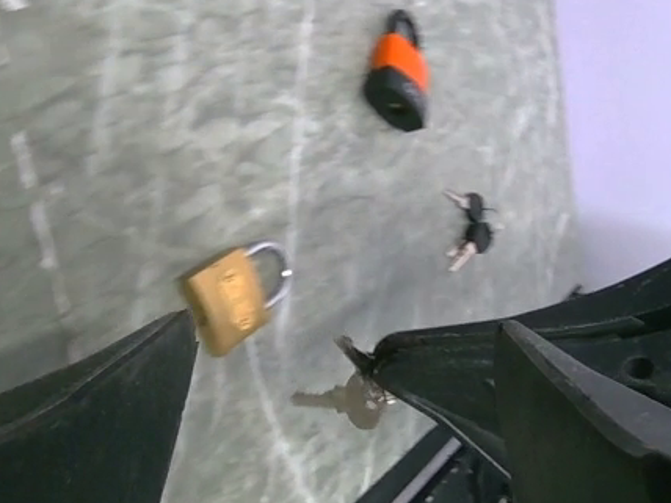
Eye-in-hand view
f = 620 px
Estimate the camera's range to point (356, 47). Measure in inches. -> 14.0 inches.
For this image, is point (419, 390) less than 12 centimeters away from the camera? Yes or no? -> No.
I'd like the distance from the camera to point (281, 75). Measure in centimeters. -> 30.4 centimeters.
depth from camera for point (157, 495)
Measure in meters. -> 0.128 meters.
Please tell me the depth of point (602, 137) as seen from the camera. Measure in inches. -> 27.2 inches.
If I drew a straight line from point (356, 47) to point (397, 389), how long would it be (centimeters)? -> 22.7 centimeters.
